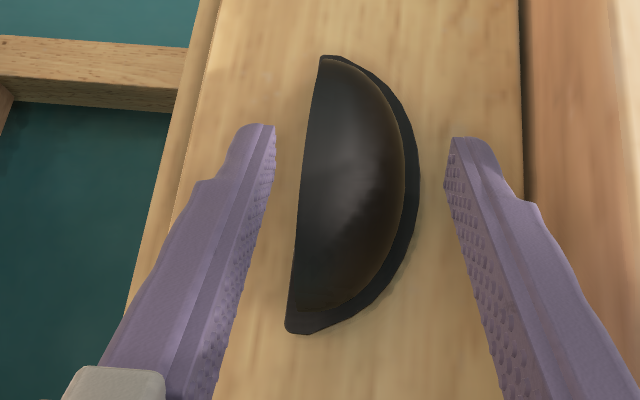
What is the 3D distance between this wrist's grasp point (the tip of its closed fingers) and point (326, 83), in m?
0.027

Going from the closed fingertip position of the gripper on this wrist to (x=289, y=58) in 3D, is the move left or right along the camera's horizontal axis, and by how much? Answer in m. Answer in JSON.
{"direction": "left", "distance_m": 0.024}

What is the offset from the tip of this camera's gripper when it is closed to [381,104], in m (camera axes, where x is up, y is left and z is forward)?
(0.018, -0.008, 0.014)

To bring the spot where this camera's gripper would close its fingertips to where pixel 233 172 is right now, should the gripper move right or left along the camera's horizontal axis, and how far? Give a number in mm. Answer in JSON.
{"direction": "left", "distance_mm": 34}

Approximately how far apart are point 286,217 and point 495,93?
8.9 cm

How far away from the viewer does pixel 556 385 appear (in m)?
0.082

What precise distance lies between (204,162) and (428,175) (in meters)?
0.078

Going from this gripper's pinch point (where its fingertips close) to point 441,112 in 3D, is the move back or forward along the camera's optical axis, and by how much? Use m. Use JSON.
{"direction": "forward", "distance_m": 0.031}

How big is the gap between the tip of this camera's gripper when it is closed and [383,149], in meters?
0.009

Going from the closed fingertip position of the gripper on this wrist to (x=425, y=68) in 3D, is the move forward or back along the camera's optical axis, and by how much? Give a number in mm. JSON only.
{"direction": "forward", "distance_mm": 38}

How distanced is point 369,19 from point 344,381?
136 millimetres

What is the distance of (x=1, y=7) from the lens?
95.6 cm

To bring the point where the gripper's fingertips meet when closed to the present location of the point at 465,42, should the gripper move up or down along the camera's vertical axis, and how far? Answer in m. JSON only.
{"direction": "up", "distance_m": 0.047}

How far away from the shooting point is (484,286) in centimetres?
11.5

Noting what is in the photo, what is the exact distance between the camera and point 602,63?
143mm

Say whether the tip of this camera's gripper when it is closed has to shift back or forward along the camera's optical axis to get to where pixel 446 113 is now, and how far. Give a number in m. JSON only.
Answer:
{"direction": "forward", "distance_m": 0.031}

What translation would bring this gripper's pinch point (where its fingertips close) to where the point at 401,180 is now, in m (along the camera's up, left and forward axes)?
(-0.007, -0.014, 0.011)

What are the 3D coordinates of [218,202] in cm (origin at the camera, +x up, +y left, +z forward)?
(-0.1, 2.3, 12.2)

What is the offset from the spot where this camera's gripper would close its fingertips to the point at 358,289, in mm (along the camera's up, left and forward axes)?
(-41, 1, 2)

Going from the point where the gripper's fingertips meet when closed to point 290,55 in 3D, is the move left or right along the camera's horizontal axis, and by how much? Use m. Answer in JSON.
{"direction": "left", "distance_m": 0.024}
